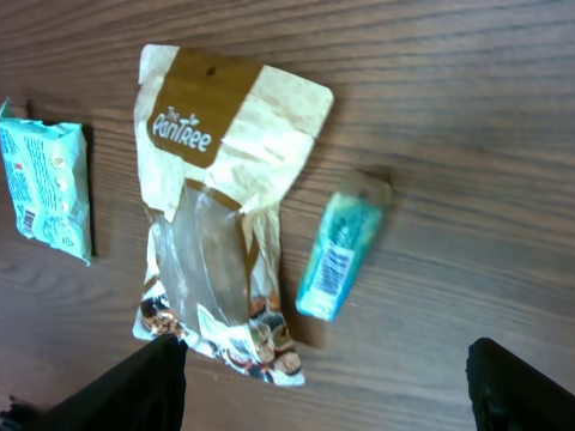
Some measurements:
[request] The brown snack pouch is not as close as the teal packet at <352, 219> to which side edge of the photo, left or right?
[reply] Right
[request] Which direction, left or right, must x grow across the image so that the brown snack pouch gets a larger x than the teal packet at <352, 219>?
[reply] Left
